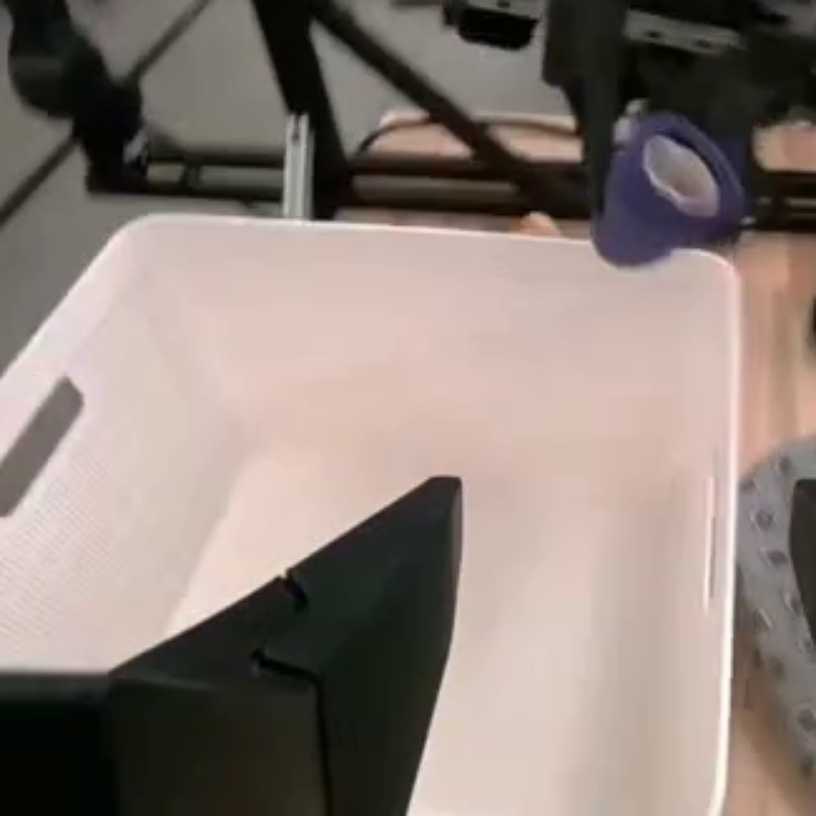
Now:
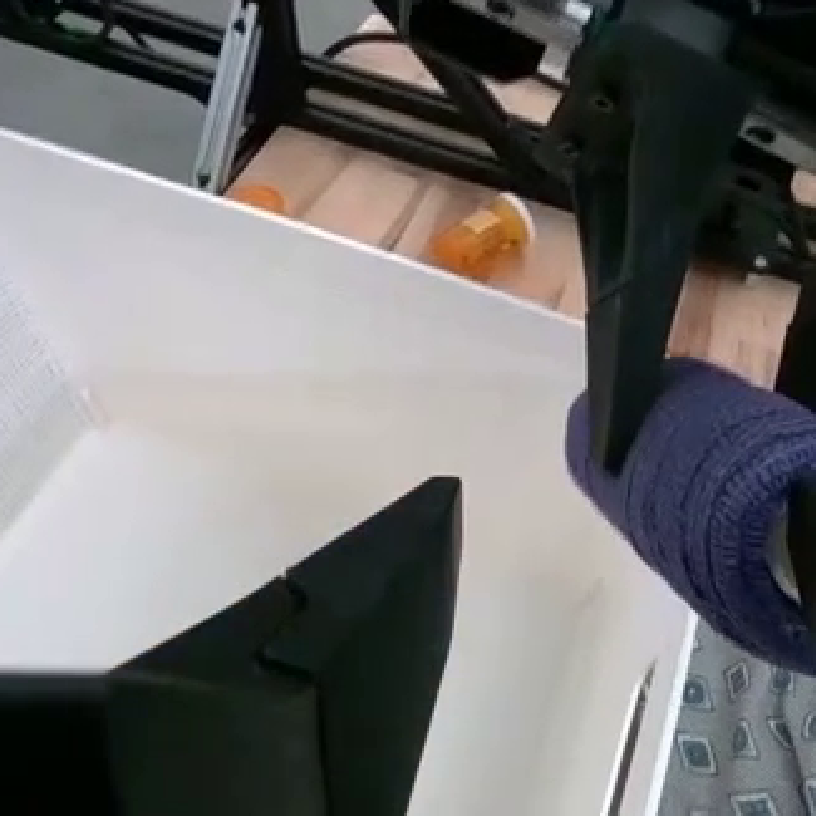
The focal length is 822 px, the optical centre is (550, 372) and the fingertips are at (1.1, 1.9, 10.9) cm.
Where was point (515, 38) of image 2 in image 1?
[518, 20]
